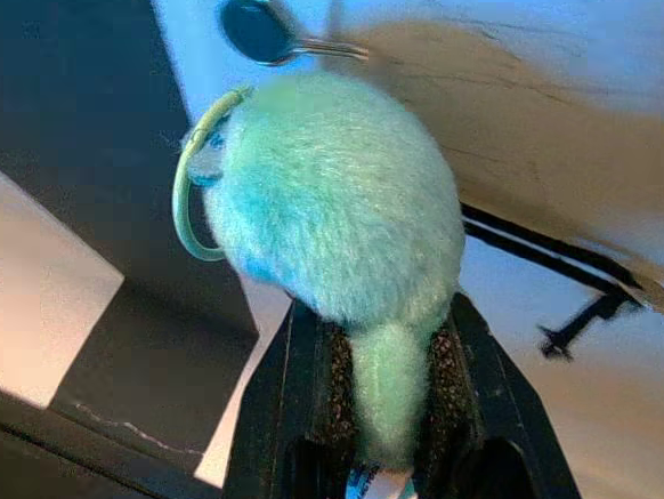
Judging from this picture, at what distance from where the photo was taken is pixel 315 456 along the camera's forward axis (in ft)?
0.217

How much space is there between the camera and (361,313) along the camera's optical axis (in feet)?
0.238

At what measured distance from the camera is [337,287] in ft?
0.235

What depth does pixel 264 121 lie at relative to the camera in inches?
3.09

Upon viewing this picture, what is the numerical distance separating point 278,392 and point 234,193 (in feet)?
0.106

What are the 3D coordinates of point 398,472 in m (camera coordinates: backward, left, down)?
(-0.075, -0.011, 0.036)

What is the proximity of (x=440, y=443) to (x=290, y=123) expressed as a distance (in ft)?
0.182

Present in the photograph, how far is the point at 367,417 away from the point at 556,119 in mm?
70

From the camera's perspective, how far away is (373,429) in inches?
2.86

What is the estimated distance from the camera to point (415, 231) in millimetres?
72

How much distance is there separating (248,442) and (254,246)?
0.097 feet

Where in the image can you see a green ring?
[189,188]

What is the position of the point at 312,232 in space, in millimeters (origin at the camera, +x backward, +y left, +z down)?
(-71, 3, -3)

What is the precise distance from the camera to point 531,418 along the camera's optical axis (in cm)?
6.8

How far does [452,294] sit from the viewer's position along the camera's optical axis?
77mm
